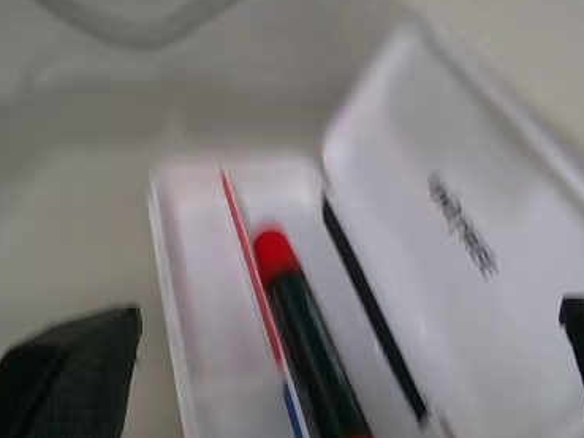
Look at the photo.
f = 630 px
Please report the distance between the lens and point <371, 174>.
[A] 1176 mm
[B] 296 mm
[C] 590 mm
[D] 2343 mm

B

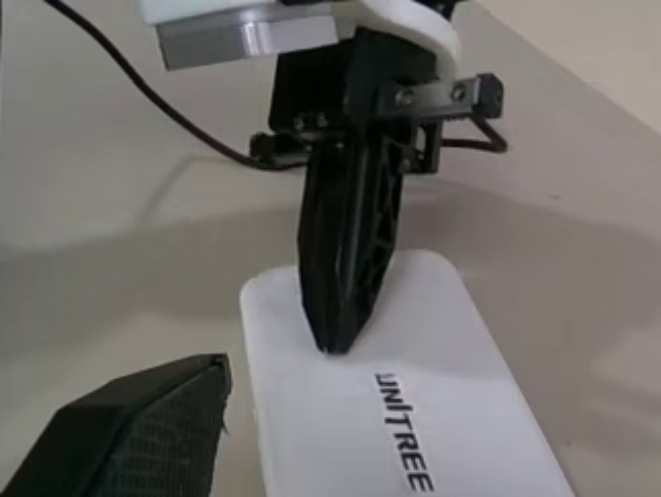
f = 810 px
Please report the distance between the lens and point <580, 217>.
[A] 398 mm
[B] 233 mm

A

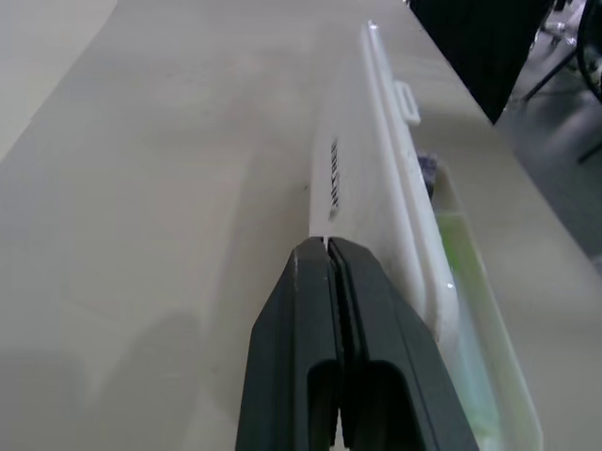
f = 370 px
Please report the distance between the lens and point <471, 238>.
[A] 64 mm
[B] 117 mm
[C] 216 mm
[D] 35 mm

C

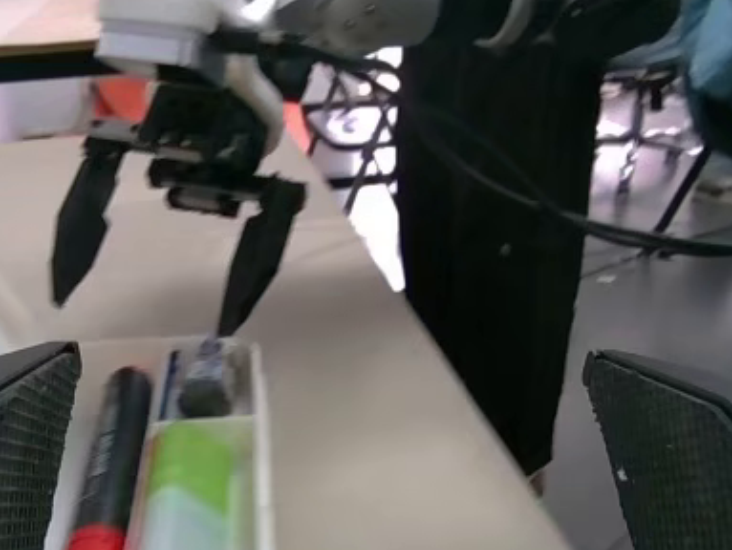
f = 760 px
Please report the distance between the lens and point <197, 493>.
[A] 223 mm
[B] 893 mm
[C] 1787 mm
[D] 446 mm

A

